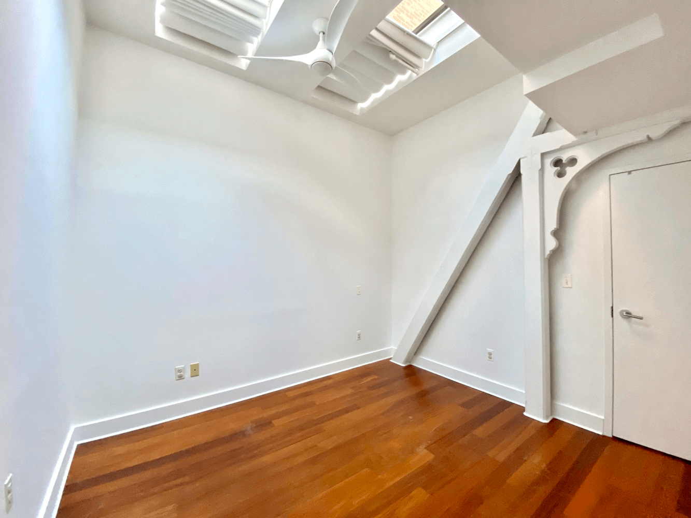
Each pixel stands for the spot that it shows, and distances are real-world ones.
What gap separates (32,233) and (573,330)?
3.49 meters

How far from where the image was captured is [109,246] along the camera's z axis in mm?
2264

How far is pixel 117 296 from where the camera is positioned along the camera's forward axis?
2291mm

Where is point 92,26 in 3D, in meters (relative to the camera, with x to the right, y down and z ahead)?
(-1.89, -1.74, 2.25)

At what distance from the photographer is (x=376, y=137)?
4.02 m

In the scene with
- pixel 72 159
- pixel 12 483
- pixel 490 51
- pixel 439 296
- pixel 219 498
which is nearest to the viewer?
pixel 12 483

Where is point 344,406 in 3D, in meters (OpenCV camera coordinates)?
(0.00, 1.33, 2.71)

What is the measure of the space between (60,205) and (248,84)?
1962 mm

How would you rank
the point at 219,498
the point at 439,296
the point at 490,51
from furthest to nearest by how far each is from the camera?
the point at 439,296 > the point at 490,51 > the point at 219,498

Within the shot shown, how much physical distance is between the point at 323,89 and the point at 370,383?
321 cm

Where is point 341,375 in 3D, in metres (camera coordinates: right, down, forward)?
(-0.04, 1.33, 3.43)

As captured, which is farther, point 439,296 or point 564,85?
point 439,296

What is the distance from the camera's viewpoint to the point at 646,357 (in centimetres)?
210

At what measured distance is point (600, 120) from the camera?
6.88 ft

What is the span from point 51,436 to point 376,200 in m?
3.54

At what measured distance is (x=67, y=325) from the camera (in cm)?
206

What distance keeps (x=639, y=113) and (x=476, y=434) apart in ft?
8.20

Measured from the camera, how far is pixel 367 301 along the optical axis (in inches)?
151

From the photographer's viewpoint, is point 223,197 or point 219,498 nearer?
point 219,498

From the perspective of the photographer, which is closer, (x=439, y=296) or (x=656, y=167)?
(x=656, y=167)

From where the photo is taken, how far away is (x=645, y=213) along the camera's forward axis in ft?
6.94

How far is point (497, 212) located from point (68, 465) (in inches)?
153

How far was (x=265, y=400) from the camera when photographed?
284 centimetres
